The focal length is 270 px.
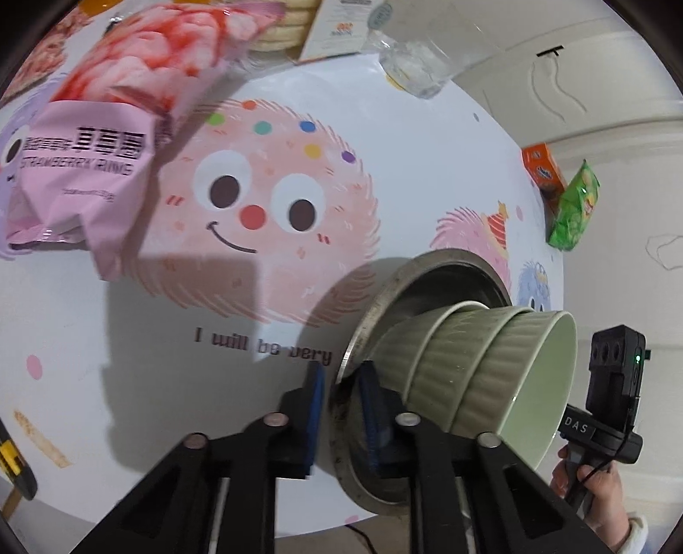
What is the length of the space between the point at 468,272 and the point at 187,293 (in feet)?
0.562

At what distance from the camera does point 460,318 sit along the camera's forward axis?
5.05 inches

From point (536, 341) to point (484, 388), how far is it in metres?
0.029

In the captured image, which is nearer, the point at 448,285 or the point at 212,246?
the point at 212,246

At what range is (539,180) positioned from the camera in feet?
1.258

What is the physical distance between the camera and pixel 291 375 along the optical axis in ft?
0.496

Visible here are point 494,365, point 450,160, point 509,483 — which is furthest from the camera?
point 450,160

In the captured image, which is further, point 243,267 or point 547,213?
point 547,213

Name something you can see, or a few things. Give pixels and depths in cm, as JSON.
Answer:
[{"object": "round steel plate", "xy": [362, 343], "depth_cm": 11.3}]

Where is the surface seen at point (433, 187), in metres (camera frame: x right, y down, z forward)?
(0.085, -0.084, 0.228)

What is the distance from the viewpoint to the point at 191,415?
11.9 cm

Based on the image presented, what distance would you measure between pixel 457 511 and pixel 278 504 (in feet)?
0.535

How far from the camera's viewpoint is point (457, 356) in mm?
108

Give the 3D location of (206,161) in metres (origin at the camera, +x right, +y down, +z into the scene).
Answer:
(-0.081, -0.072, 0.136)

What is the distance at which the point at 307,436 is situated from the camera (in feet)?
0.228

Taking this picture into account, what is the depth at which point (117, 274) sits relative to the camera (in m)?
0.107

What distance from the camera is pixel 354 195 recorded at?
7.25 inches

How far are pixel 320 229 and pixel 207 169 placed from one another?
82mm
